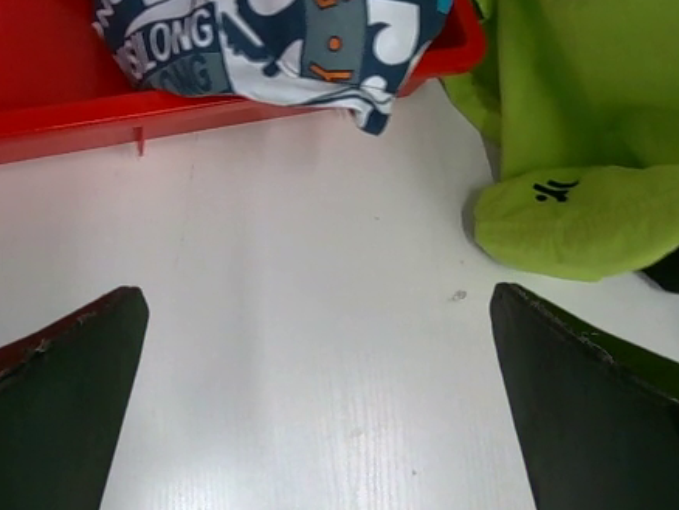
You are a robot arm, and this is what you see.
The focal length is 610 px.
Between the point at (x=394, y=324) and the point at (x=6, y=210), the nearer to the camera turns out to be the point at (x=6, y=210).
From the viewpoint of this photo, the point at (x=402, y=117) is 45.1 centimeters away.
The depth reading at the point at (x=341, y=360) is 38.2 centimeters.
